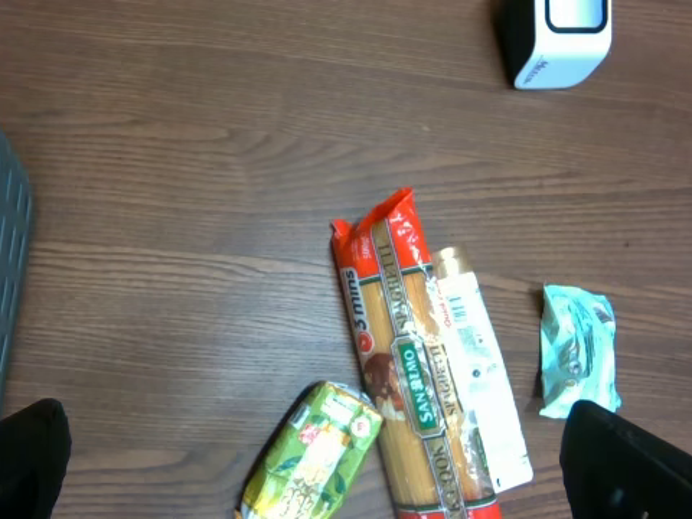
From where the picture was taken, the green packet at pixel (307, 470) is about 355 mm away.
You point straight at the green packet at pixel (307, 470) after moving 1 mm to the right and 228 mm down.
